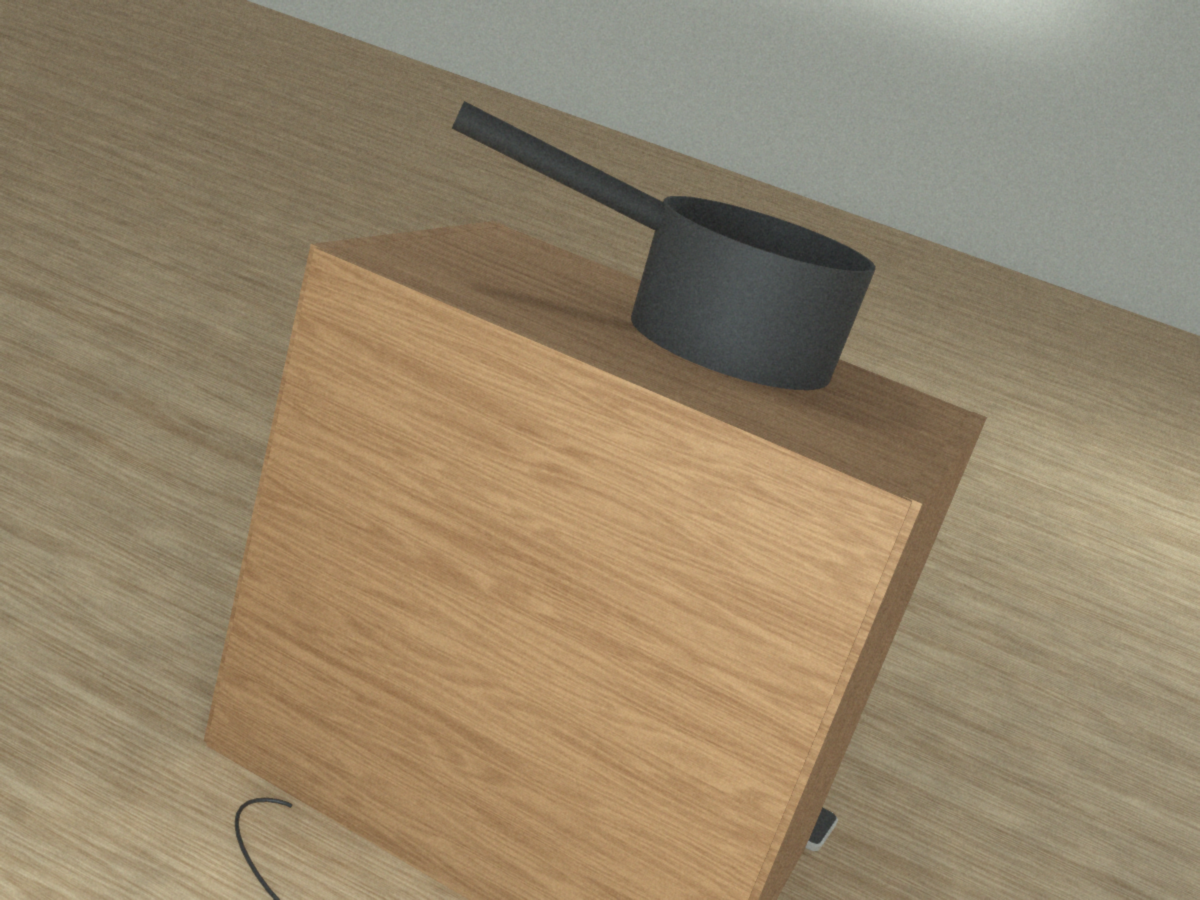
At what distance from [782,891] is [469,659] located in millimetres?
387

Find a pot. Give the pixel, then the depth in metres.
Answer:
[716, 275], 0.942 metres

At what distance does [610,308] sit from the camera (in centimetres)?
104.2

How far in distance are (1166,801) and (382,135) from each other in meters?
3.089

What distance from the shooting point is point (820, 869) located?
3.932ft

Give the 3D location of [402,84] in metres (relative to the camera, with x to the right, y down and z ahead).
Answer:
(-0.764, -1.414, 5.087)

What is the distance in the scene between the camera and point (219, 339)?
1.995 m

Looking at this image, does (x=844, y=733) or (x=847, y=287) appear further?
(x=844, y=733)

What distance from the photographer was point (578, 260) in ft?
3.821

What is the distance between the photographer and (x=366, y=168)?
345.4 centimetres

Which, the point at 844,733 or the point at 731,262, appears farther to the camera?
the point at 844,733

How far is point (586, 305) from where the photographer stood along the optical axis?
1.029 m

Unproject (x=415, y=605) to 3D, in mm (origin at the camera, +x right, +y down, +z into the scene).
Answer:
(-139, 117, 989)

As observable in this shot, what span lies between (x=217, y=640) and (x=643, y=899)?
1.694 ft

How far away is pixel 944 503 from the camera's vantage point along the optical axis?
1.018 meters

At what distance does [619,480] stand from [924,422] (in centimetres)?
25.8

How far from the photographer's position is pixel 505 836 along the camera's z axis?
1.001 metres

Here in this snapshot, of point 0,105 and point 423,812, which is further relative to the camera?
point 0,105
